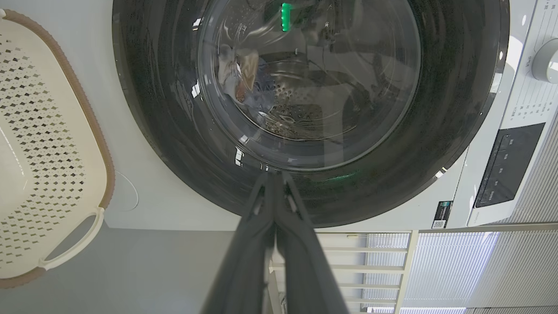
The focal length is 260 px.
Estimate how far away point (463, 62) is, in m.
0.297
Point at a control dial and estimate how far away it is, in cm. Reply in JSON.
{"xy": [555, 59], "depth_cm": 30.0}
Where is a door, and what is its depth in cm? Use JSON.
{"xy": [163, 121], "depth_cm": 36.6}
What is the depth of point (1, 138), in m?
0.380
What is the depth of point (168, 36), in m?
0.320
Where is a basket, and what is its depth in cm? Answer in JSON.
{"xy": [18, 121], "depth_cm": 38.8}
